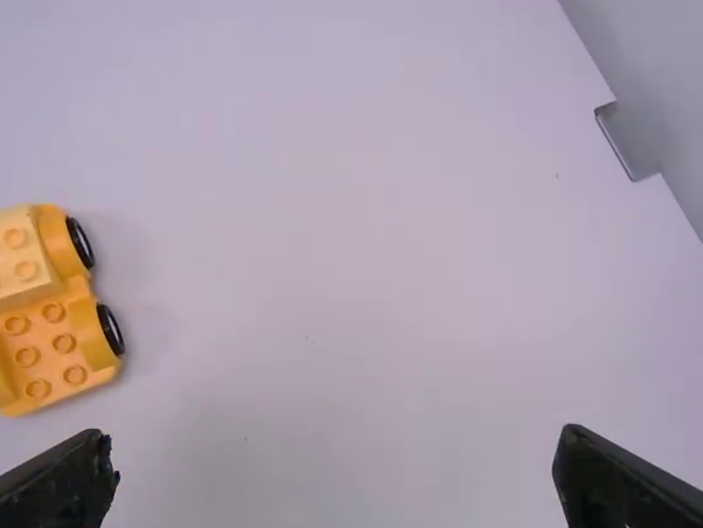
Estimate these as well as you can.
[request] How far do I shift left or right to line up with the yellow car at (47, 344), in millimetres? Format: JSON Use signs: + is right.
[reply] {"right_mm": -132}
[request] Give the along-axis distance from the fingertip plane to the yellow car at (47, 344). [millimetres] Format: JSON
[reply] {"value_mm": 105}
